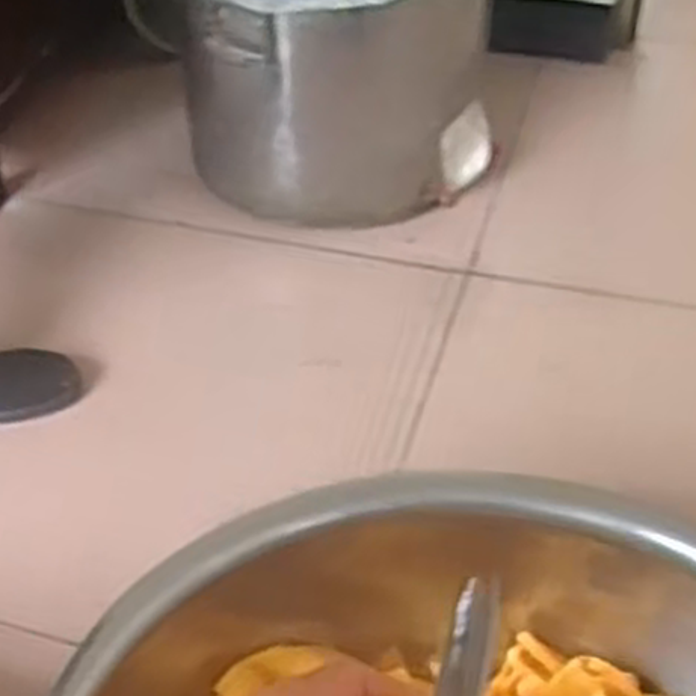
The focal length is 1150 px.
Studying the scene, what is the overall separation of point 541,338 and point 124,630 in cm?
69.2

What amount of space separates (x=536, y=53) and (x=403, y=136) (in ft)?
1.576

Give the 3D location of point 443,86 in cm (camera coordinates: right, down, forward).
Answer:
(11.1, -31.2, 142.6)

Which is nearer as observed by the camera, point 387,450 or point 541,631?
point 541,631

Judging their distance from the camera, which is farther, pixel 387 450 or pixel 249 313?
pixel 249 313

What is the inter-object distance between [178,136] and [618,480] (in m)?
0.825

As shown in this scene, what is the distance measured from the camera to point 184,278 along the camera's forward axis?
4.735ft

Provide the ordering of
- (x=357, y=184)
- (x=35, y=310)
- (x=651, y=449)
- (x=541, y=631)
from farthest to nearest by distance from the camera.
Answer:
1. (x=357, y=184)
2. (x=35, y=310)
3. (x=651, y=449)
4. (x=541, y=631)

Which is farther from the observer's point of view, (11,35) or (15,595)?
(11,35)

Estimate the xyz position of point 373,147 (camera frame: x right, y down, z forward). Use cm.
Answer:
(2.9, -24.4, 143.8)

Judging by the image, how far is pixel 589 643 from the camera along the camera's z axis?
97.4 cm

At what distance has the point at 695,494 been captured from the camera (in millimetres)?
1153

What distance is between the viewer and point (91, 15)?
1645 mm

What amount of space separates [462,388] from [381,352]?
4.41 inches

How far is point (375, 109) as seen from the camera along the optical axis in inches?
55.39

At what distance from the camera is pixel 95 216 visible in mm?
1522

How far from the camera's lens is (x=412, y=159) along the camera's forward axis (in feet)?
4.792

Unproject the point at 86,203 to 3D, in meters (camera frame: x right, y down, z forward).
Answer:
(-0.351, -0.195, 1.540)

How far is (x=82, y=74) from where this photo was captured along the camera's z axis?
1739 mm

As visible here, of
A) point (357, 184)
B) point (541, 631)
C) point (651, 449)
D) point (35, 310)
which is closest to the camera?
point (541, 631)

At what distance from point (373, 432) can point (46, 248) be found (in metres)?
0.513

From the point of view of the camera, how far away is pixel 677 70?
1.912 m

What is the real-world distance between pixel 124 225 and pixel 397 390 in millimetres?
465
